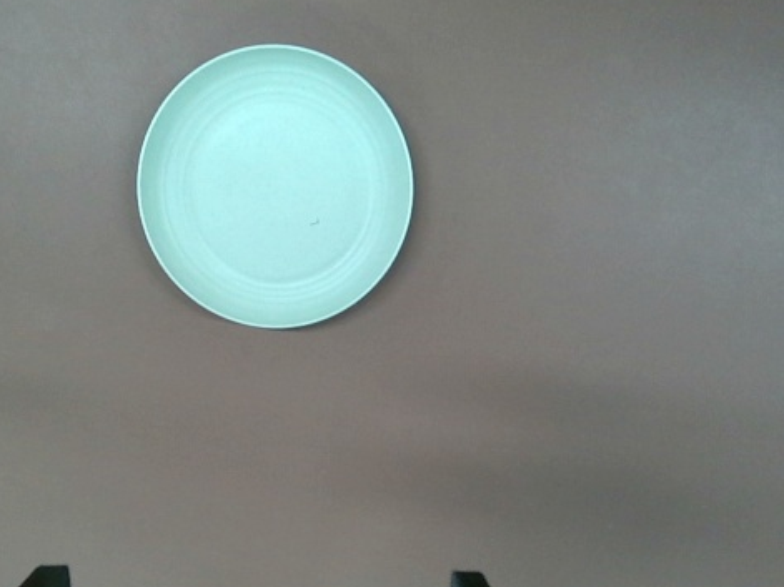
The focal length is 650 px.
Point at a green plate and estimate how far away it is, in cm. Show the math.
Location: (275, 187)
Edges: (275, 45), (275, 328)
Size in pixels = 328 - 45 = 283 px
Real size: about 22.8 cm
Distance = focal length * real size / size in pixels = 650 * 22.8 / 283 = 52.4 cm
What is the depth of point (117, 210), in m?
0.56
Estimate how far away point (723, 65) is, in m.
0.51
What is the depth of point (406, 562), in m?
0.62
